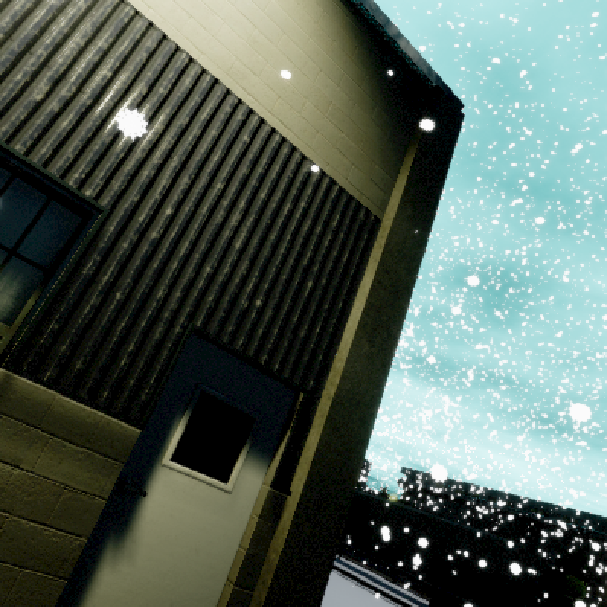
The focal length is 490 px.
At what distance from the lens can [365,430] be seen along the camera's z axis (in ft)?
18.6

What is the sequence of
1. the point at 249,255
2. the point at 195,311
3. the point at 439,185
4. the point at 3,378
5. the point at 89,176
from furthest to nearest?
1. the point at 439,185
2. the point at 249,255
3. the point at 195,311
4. the point at 89,176
5. the point at 3,378

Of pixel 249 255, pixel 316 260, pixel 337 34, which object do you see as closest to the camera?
pixel 249 255

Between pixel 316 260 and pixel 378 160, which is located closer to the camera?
pixel 316 260

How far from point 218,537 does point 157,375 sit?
1704 mm

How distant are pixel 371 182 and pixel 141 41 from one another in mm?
3246

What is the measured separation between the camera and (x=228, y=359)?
5.06 m

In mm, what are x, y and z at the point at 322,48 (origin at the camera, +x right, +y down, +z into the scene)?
(246, -3314, 6038)

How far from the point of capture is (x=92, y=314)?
4.14m

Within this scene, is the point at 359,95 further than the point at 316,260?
Yes

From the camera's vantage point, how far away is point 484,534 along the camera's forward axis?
21815mm

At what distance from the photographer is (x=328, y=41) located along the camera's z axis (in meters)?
6.11

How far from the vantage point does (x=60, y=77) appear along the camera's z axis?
4078mm

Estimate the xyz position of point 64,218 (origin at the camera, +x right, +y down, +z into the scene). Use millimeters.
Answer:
(-2115, -760, 4183)

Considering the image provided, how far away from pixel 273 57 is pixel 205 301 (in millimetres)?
3061

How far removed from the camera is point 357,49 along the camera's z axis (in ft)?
21.1

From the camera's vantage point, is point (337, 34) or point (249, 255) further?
point (337, 34)

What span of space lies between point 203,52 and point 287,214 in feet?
6.43

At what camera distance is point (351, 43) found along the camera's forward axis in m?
6.37

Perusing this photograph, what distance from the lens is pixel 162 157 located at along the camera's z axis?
4.62m

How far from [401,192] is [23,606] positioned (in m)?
5.69

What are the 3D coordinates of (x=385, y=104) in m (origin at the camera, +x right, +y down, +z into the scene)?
(1.14, -2.82, 6.68)

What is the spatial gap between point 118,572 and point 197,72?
4.77 meters
